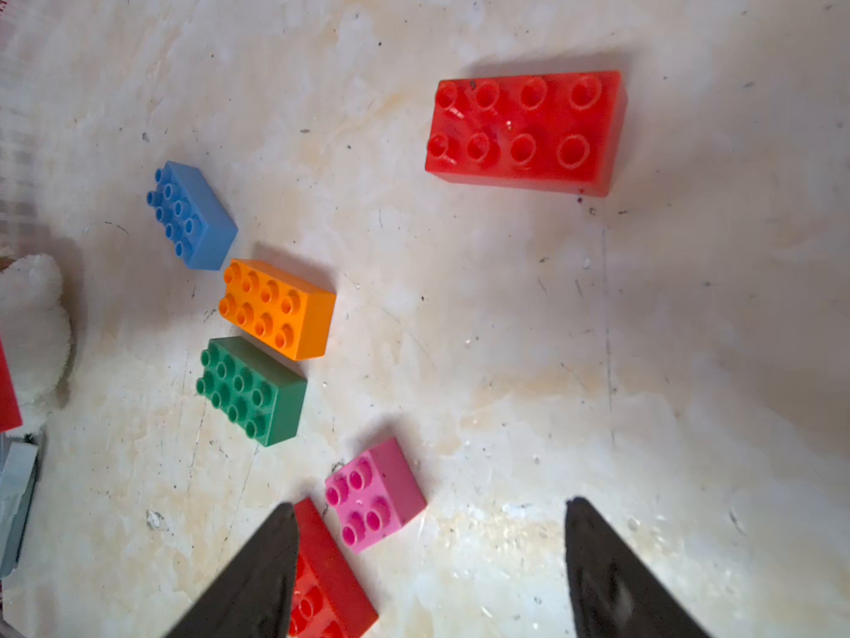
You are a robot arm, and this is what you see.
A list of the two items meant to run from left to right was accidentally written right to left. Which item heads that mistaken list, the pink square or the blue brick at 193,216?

The pink square

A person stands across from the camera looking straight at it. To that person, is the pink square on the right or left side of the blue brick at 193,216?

Left

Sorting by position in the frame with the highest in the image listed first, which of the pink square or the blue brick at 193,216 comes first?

The blue brick

